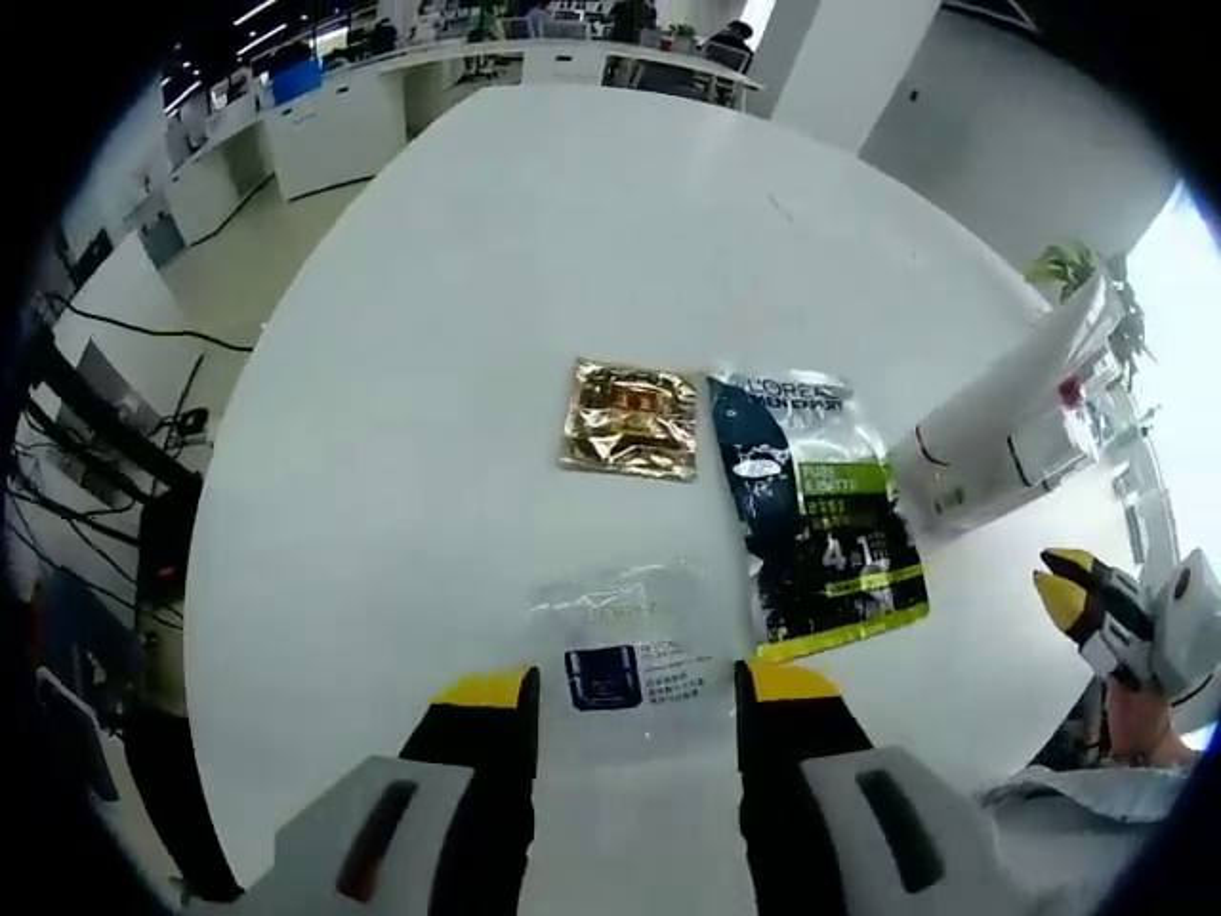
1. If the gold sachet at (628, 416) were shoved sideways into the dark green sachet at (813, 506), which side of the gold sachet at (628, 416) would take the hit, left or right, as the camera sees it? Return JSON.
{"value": "right"}
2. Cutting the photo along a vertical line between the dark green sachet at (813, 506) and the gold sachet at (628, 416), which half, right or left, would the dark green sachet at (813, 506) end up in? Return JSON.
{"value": "right"}
